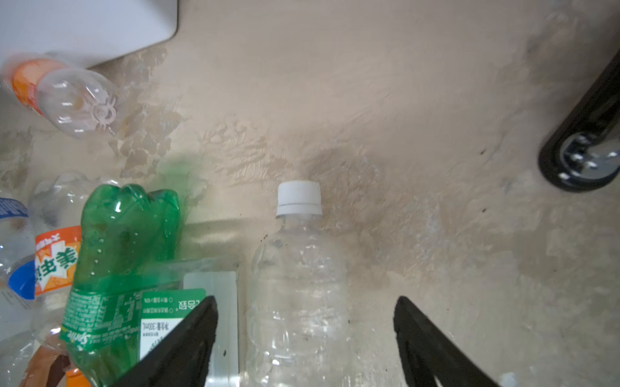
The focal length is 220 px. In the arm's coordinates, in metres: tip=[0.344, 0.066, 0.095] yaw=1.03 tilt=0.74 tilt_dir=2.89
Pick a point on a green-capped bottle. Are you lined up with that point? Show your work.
Green-capped bottle: at (130, 219)
Spot straight below the gripper: (330, 285)
Gap right in the picture ≈ -0.139 m
Gap up in the picture ≈ 0.046 m
Picture right, in the arm's axes = (cos(yaw), sin(yaw)) = (cos(1.03), sin(1.03)) = (0.515, 0.857)
Picture up, in the arm's axes = (-sin(yaw), cos(yaw)) = (-0.857, 0.515)
Move = gap right · picture right + gap up · picture up = -0.139 · (0.515, 0.857) + 0.046 · (-0.857, 0.515) = (-0.111, -0.095) m
Goal = tip + move = (0.344, 0.066) + (-0.111, -0.095) = (0.233, -0.029) m
Length of the move = √((-0.111)² + (-0.095)²) = 0.146 m
Lined up (within 0.02 m)? 0.146 ≥ 0.02, so no
